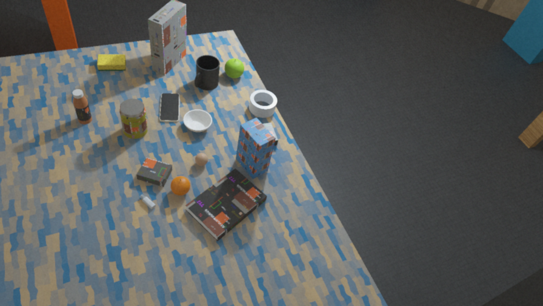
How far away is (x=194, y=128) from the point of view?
4.858 ft

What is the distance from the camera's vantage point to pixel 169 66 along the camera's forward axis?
5.373 feet

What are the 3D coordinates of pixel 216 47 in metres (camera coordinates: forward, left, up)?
(1.791, 0.237, 0.458)

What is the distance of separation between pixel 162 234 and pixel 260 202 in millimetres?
313

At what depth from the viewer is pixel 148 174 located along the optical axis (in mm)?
1304

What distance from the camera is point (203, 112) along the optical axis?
1502 millimetres

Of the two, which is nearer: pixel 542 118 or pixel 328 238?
pixel 328 238

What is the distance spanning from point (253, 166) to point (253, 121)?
0.148m

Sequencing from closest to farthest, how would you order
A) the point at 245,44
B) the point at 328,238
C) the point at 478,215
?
the point at 328,238 → the point at 478,215 → the point at 245,44

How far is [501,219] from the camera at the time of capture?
2.238 metres

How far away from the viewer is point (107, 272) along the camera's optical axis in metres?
1.122

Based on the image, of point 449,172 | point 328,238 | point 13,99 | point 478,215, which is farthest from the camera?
point 449,172

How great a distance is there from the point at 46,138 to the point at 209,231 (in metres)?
0.637

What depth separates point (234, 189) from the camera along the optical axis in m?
1.319

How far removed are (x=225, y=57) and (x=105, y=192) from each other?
779 mm

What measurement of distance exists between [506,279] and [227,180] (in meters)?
1.543

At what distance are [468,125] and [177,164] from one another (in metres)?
2.064

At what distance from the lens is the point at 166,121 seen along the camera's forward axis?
148.2 cm

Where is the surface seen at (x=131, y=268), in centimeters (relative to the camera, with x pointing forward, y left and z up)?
(113.8, 38.6, -31.7)

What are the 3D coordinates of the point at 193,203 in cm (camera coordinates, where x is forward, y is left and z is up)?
(126.5, 24.0, -15.3)

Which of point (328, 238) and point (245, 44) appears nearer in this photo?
point (328, 238)

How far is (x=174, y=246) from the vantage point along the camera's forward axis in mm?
1197
